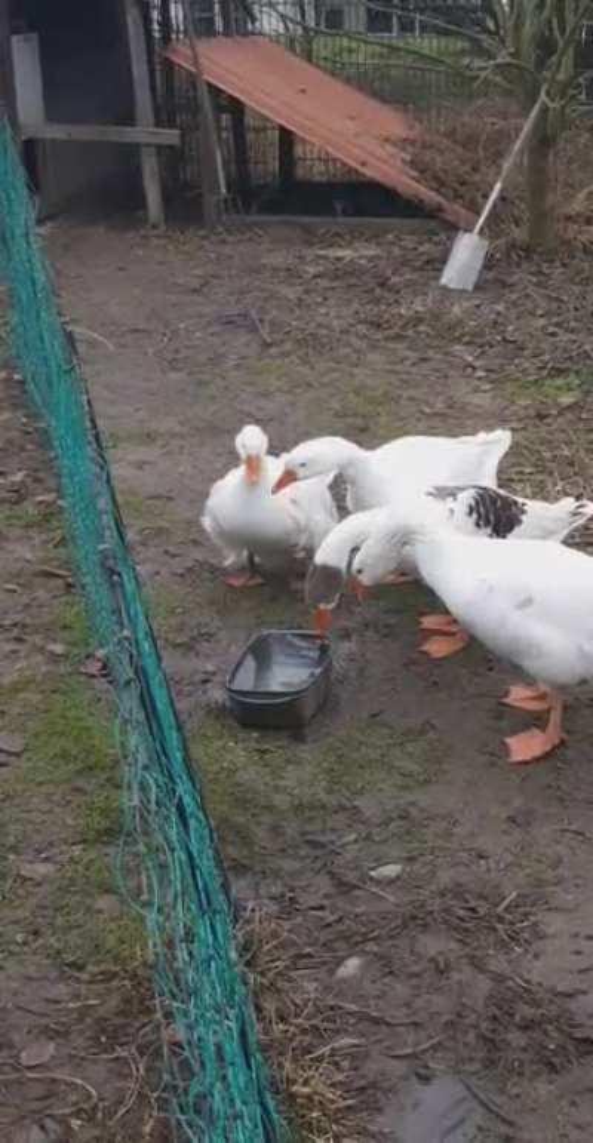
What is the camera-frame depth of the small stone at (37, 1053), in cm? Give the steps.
Opposite edges: (18, 1060), (55, 1047)
Actual span across the view: about 8.4 cm
Span in pixels = sqrt((55 - 18)^2 + (1060 - 1047)^2) = 39 px
Focal length: about 1450 px
Distance from the camera = focal length * actual span / span in pixels = 1450 * 8.4 / 39 = 312.3 cm
